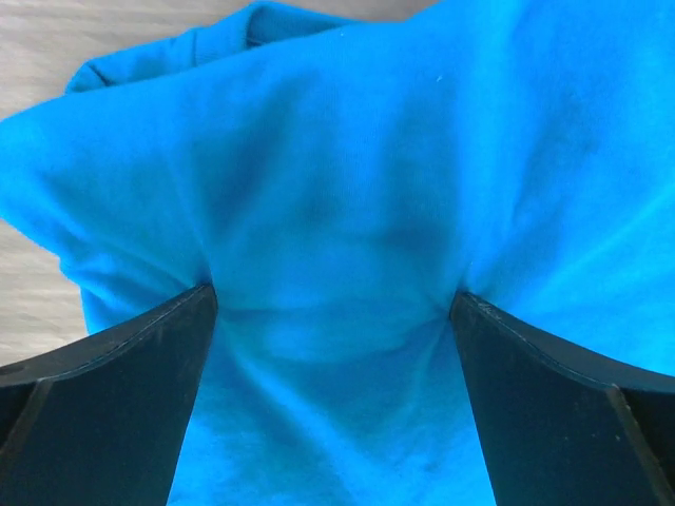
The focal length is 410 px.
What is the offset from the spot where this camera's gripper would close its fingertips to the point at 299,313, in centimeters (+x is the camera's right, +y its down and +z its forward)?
(-1.0, 0.2, -1.6)

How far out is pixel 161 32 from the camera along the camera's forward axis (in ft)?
0.415

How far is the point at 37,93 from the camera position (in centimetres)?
13.0

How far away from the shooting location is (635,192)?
123 mm

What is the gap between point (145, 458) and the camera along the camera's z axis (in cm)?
9.8

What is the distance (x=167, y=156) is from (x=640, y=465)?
0.395 feet

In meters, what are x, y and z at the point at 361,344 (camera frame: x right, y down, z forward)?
(0.007, 0.031, 0.139)

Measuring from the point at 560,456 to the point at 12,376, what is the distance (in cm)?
10.0

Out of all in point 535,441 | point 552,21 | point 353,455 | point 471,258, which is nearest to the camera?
point 535,441

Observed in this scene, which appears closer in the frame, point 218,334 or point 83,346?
point 83,346

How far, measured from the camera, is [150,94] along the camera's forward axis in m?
0.109

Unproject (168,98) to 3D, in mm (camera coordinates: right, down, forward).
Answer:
(-45, -41, 109)

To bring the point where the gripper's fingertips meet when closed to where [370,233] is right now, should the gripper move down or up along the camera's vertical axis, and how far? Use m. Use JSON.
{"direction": "up", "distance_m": 0.024}

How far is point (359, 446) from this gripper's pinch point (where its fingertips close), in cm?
5.6

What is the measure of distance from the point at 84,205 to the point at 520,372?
0.399ft

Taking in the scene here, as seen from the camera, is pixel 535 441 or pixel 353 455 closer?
pixel 535 441

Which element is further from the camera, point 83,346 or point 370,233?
point 370,233

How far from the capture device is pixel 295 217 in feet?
0.401

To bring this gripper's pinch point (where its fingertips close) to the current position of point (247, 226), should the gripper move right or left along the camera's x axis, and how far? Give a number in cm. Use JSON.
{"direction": "left", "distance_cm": 2.4}

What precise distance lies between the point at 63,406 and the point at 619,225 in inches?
5.88

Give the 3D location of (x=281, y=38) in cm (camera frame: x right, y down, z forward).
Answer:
(-1.8, -6.5, 12.4)

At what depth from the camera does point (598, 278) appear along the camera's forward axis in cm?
13.5

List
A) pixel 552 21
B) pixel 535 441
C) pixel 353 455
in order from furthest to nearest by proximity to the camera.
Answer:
1. pixel 353 455
2. pixel 552 21
3. pixel 535 441

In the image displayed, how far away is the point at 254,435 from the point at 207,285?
6.0cm

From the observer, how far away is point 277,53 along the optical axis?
10.9cm

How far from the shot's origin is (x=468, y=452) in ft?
0.519

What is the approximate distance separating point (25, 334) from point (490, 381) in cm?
16.5
